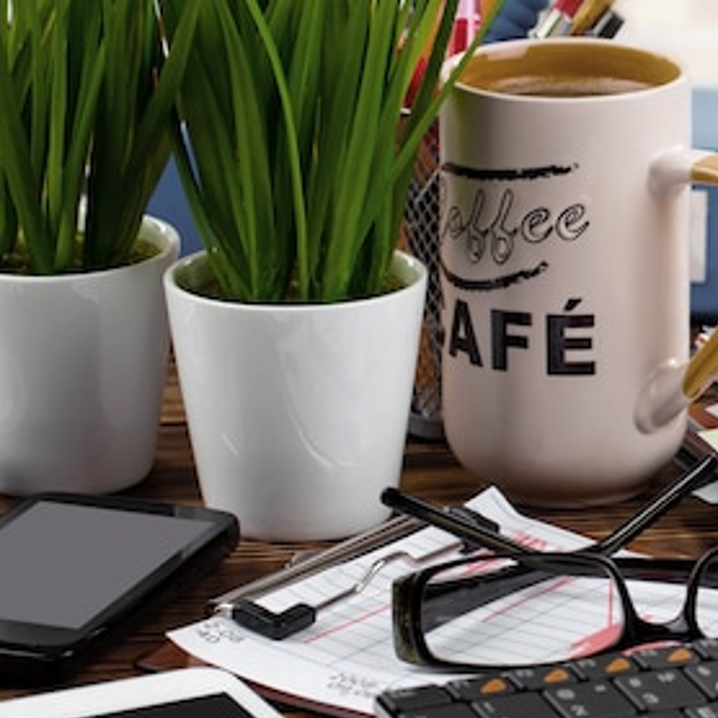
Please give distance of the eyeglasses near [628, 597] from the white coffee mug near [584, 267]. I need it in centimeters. 12.8 centimeters
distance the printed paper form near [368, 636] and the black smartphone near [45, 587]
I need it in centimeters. 9.2 centimeters
